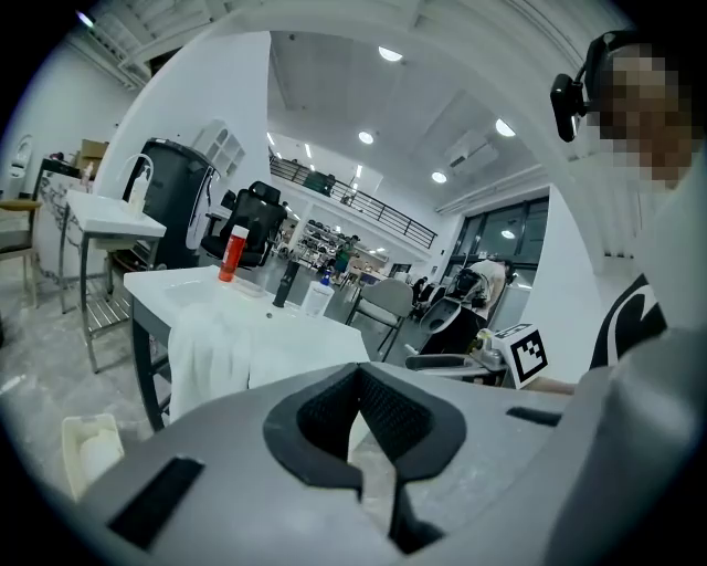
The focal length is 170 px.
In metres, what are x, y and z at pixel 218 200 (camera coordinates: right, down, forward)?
(-2.561, -1.489, 2.431)

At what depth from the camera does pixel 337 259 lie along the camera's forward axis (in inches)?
196.31

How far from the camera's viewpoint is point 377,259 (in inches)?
256.11

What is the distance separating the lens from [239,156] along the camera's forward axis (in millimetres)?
2305

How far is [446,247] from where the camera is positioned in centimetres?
557.6

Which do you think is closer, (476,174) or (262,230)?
(262,230)

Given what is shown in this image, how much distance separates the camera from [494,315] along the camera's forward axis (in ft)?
10.712

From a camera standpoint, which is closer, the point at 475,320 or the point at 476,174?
the point at 475,320

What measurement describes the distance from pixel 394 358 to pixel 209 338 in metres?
2.008

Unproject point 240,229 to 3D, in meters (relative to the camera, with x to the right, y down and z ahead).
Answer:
(-0.422, -0.187, 0.529)

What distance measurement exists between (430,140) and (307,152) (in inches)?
179.48

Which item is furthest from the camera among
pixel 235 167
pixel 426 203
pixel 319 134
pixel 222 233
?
pixel 426 203

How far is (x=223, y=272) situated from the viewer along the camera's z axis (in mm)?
534

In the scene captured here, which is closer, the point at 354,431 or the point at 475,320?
the point at 354,431

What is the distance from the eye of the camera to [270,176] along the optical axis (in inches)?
157.99

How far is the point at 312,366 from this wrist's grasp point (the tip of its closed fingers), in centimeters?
30.8

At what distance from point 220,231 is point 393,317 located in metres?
1.942

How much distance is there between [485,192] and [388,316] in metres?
5.503

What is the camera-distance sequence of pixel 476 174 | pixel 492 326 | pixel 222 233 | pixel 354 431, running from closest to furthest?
pixel 354 431 < pixel 222 233 < pixel 492 326 < pixel 476 174

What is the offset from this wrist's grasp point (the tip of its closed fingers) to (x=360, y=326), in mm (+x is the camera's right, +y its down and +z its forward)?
(70, 638, 2326)

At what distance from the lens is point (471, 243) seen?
4917 mm

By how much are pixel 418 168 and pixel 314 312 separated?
670.2cm

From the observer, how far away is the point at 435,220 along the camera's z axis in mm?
6399

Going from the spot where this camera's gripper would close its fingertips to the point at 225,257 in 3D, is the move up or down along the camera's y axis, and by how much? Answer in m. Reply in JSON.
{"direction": "up", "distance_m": 0.139}

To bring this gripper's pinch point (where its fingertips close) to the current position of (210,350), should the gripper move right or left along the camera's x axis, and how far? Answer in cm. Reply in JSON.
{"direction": "left", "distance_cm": 27.5}

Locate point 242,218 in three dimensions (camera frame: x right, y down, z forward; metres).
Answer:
(-1.139, -0.626, 1.446)

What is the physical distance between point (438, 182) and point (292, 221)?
5.729 metres
